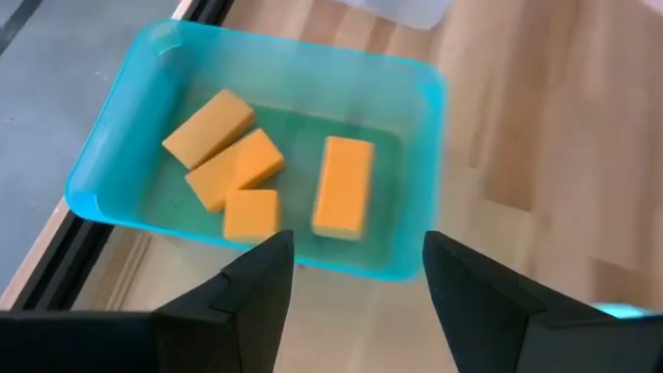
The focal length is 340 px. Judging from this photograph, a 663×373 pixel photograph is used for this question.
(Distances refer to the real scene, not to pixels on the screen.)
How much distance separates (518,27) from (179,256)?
0.329 m

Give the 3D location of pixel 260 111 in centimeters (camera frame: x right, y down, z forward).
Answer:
(-5.6, -6.0, 25.5)

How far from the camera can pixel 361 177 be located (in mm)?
209

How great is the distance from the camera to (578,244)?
230 millimetres

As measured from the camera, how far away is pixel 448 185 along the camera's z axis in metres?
0.241

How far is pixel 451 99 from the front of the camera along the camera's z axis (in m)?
0.264

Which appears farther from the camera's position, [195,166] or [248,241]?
[195,166]

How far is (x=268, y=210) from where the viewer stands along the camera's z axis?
0.659ft

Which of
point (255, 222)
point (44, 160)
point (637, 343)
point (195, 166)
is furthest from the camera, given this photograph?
point (44, 160)

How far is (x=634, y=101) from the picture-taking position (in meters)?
0.268

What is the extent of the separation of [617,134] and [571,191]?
6.7cm

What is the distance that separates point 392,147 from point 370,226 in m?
0.061

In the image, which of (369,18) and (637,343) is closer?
(637,343)

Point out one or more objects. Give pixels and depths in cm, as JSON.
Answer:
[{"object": "teal bin", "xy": [104, 155], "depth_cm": 18.3}]

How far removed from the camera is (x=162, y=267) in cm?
21.8

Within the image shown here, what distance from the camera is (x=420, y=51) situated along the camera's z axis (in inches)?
10.90

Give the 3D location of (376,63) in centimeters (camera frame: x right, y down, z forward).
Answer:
(2.6, -7.6, 20.3)

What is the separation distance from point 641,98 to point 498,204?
0.160 meters
